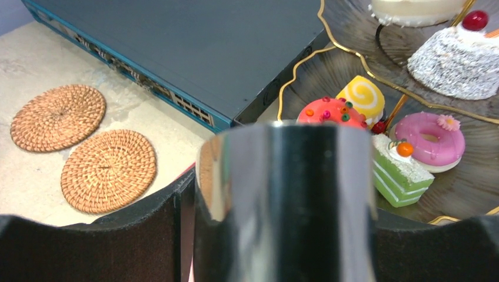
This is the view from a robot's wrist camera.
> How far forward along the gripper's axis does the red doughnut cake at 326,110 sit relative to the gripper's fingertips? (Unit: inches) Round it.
The red doughnut cake at 326,110 is 4 inches ahead.
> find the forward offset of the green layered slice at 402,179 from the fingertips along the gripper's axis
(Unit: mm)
30 millimetres forward.
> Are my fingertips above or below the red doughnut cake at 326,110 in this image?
The fingertips appear below the red doughnut cake at 326,110 in the image.
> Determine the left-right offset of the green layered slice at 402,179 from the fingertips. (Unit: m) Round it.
Should be 0.13 metres to the right.
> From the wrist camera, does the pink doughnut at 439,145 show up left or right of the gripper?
Confirmed: right.
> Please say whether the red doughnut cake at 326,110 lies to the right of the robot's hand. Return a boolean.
true
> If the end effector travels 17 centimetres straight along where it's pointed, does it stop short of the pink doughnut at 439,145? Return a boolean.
false
